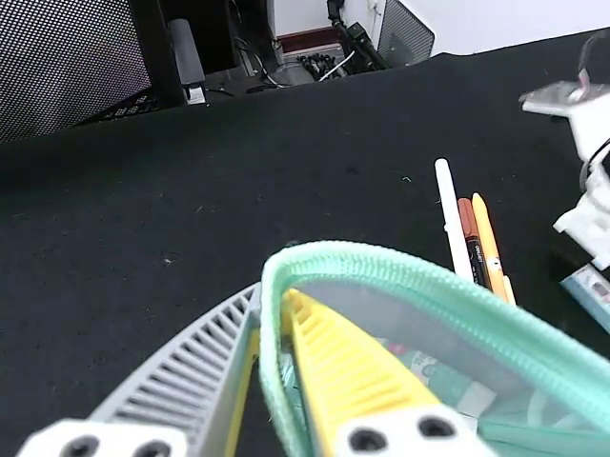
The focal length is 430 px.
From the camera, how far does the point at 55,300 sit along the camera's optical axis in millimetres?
309

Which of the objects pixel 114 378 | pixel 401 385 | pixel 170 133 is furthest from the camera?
pixel 170 133

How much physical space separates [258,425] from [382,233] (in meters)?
0.162

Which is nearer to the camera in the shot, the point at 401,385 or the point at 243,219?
the point at 401,385

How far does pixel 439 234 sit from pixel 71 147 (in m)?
0.319

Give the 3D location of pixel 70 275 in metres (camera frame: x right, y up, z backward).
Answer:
(-0.164, -0.039, -0.318)

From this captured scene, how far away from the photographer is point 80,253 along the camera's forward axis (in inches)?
12.84

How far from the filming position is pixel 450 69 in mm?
418

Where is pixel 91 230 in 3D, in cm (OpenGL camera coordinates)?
(-15.7, -0.6, -33.5)

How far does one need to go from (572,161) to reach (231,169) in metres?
0.283

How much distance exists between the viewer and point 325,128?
0.386m

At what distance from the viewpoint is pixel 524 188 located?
0.346m

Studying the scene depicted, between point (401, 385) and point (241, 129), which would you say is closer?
point (401, 385)

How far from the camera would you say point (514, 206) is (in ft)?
1.108

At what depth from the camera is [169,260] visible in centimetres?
32.2

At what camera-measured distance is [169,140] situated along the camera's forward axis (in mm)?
382

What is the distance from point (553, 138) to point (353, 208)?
18.6 centimetres

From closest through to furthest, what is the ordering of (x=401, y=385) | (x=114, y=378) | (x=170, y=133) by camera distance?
(x=401, y=385) → (x=114, y=378) → (x=170, y=133)

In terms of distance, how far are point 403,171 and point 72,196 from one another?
27.1cm

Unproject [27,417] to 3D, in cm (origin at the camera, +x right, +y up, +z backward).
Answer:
(-16.9, -12.3, -27.4)

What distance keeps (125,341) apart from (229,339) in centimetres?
21.7

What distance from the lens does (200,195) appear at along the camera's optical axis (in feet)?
1.152

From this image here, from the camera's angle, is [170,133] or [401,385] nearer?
[401,385]
